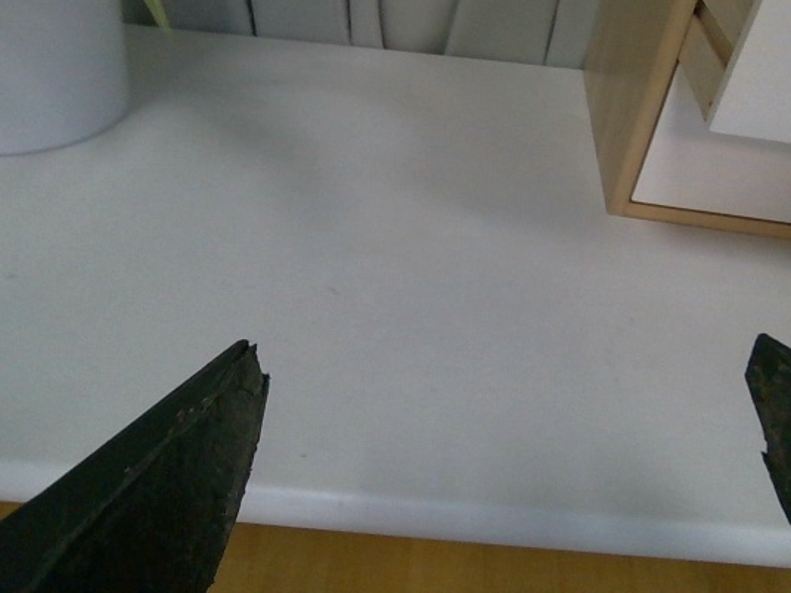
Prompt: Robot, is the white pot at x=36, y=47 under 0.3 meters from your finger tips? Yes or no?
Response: no

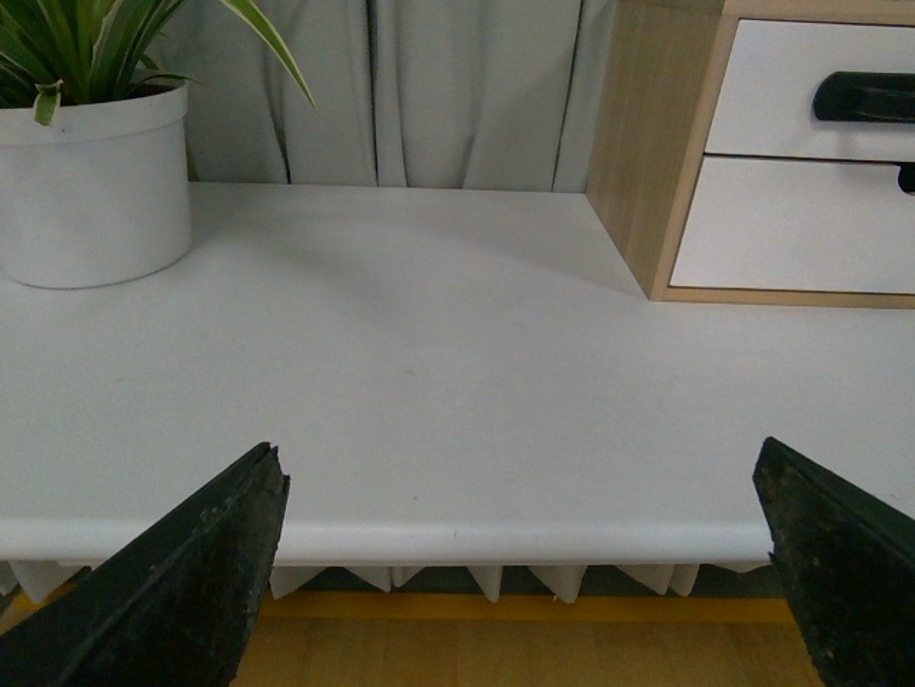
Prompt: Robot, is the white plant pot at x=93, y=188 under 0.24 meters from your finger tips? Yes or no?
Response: no

